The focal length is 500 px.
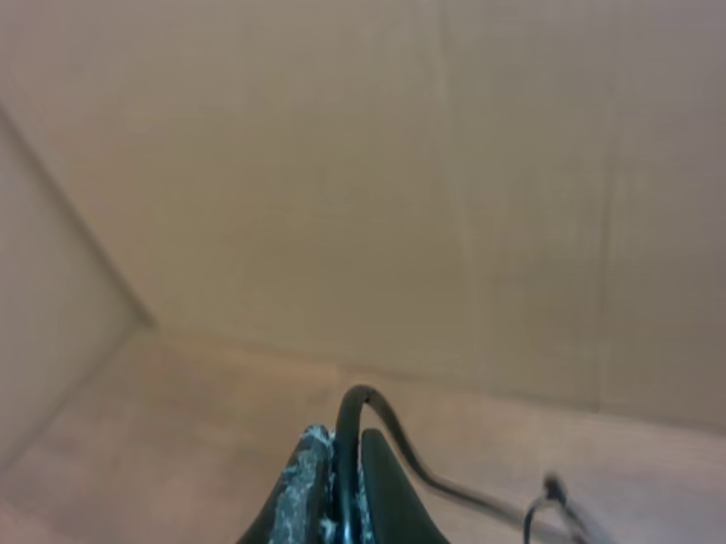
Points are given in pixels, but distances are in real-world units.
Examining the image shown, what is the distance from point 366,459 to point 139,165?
0.695 meters

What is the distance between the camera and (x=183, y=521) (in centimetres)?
65.6

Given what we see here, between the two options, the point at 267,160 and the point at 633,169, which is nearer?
the point at 633,169

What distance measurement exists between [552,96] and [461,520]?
455mm

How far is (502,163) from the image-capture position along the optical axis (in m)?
0.454

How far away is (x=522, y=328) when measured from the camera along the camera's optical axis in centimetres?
58.6

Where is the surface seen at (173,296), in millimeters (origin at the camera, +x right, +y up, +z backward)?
(-343, -44, -887)

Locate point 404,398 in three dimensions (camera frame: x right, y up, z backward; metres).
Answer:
(0.060, -0.181, -0.708)

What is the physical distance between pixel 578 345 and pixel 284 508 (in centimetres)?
57.1

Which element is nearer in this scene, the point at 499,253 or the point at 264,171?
the point at 499,253

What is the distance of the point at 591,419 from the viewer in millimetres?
606

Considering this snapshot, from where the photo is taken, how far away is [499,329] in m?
0.604

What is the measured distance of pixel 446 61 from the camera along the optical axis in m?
0.410

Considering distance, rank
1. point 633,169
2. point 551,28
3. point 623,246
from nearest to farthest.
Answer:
point 551,28, point 633,169, point 623,246

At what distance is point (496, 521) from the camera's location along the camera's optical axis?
549 millimetres

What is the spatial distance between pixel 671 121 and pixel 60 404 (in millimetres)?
1027

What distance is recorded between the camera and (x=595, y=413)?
0.612m

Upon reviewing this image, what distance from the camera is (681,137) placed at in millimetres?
379

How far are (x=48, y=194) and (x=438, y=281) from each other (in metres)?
0.700

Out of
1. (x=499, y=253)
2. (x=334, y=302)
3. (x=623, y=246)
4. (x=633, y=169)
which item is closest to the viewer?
(x=633, y=169)

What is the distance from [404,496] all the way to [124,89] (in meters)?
0.646

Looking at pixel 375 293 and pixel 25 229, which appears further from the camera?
pixel 25 229

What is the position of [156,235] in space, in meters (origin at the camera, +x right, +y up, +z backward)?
(-0.327, 0.058, -0.777)
